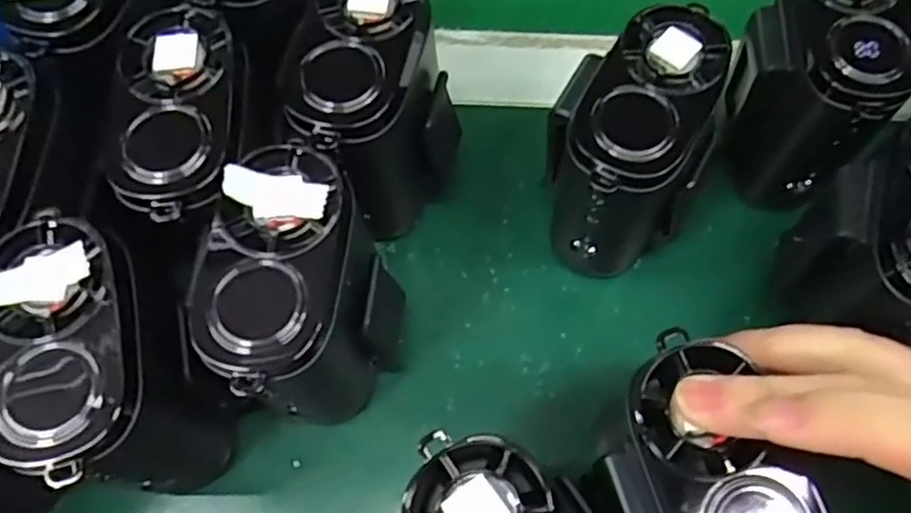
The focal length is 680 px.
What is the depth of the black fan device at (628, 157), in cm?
24.6
